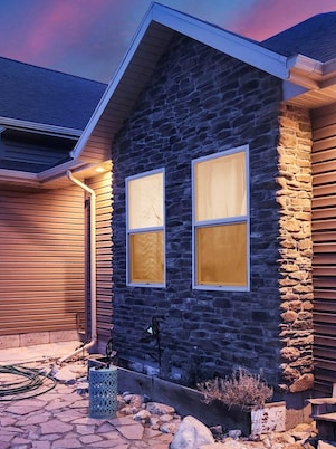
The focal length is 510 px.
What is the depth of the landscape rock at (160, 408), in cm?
535.9
